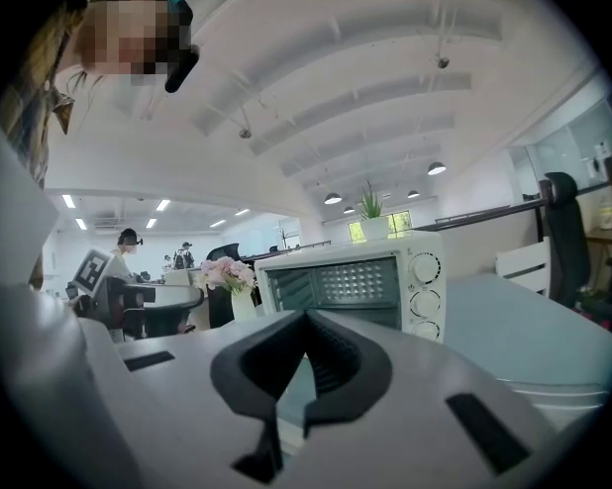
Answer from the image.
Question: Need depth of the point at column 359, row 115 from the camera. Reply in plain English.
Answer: I'd say 2.49 meters.

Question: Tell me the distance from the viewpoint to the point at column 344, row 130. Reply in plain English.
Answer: The point at column 344, row 130 sits about 2.91 meters away.

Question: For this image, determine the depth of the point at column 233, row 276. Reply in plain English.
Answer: It's about 0.40 meters away.

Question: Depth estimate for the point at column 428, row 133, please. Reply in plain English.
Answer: 2.68 meters, roughly.

